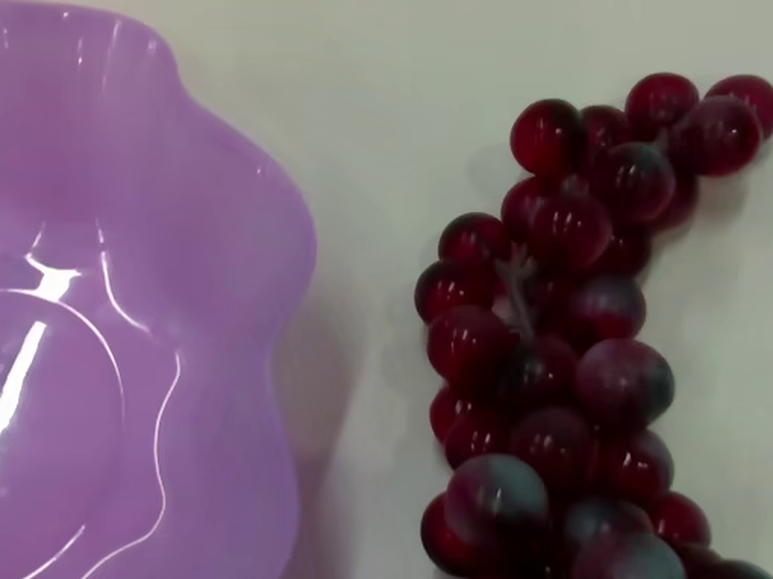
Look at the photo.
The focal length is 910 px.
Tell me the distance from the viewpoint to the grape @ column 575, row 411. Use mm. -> 190 mm
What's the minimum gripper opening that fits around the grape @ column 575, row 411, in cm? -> 1.6 cm
